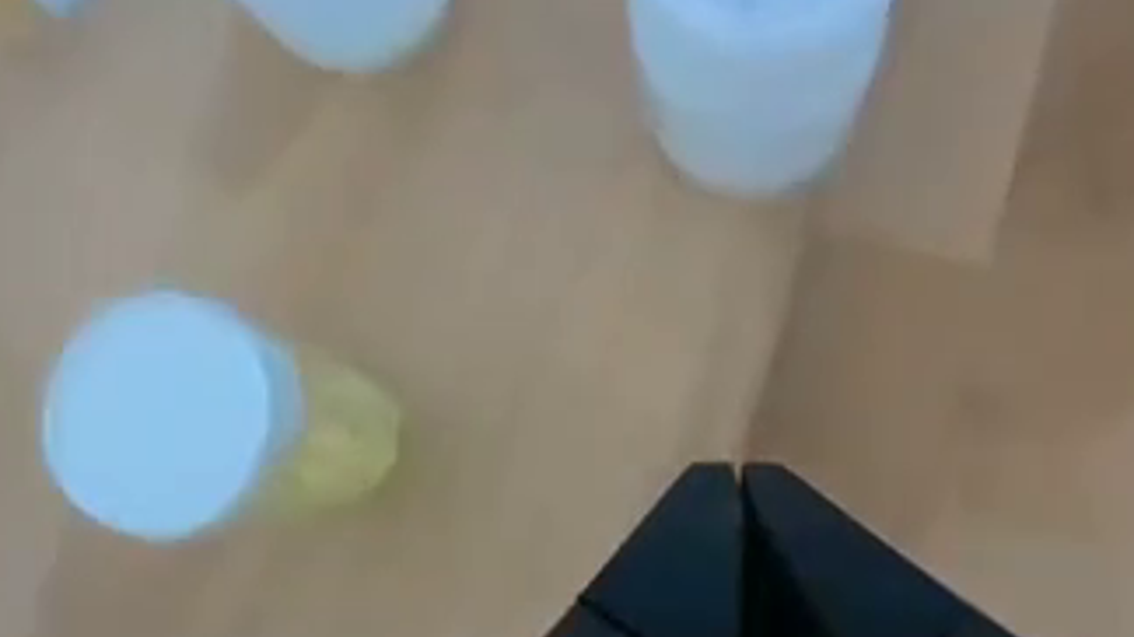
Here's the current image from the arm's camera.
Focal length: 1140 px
> Width of the white cap @ [176, 393] please.
2.7 cm
> At what distance from the camera does the white cap @ [176, 393] appear?
12.4 cm
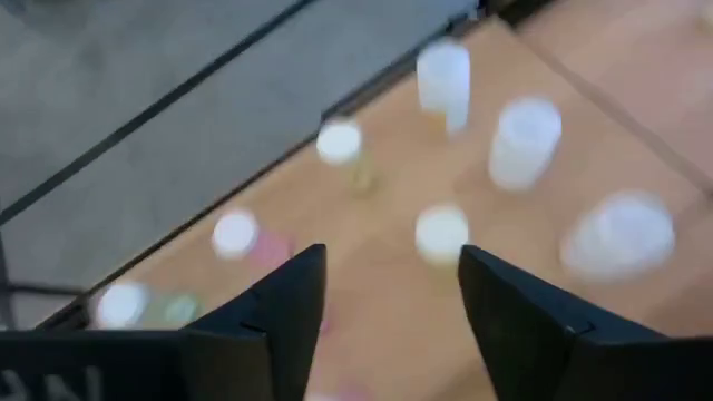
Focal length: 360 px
> Width of the bottle @ [526, 139] please.
3.2 cm
> At what distance from the camera does the bottle @ [526, 139] appear?
19.0 cm
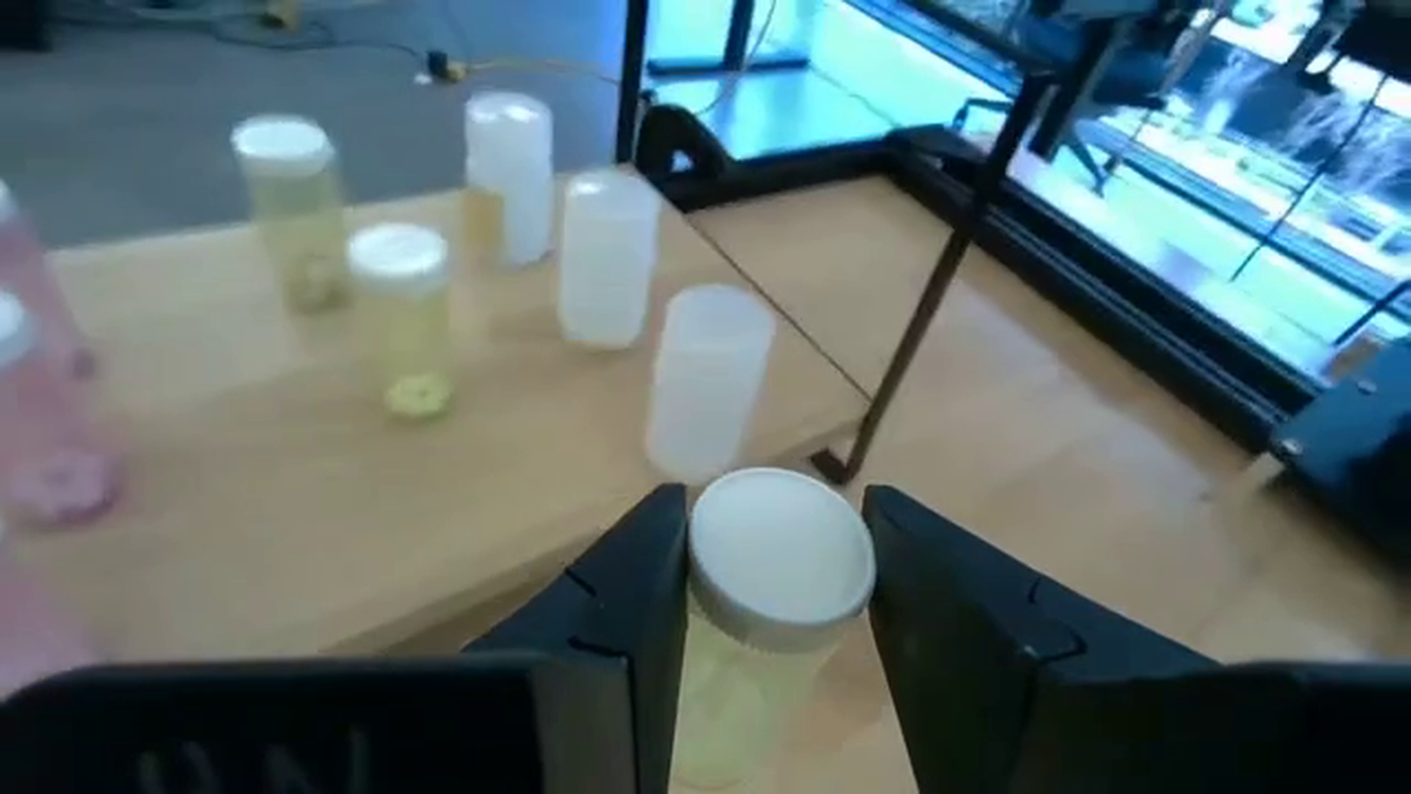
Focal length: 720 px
> At what distance from the camera does the cap @ [781, 541] appear?
9.8 cm
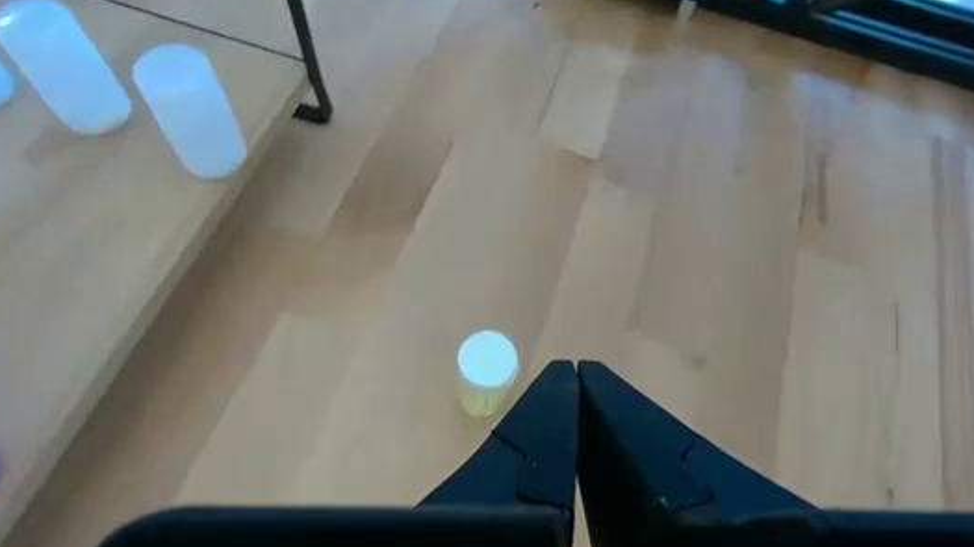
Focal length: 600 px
> At what distance from the camera does the bottle @ [41, 36] appear?
26.7 cm
